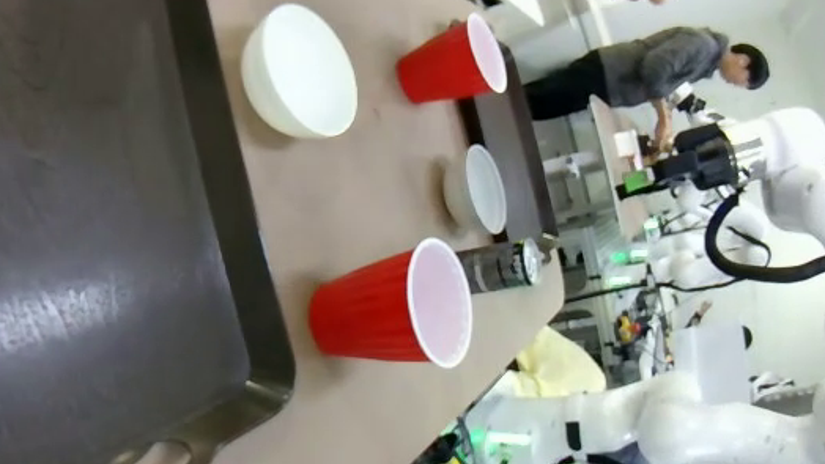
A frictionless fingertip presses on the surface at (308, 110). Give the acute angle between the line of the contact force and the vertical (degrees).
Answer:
2°
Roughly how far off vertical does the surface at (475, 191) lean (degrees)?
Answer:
86°
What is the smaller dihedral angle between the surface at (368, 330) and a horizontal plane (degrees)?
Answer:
79°
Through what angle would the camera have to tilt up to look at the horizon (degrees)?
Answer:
28°
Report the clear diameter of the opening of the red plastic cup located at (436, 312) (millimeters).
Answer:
87mm
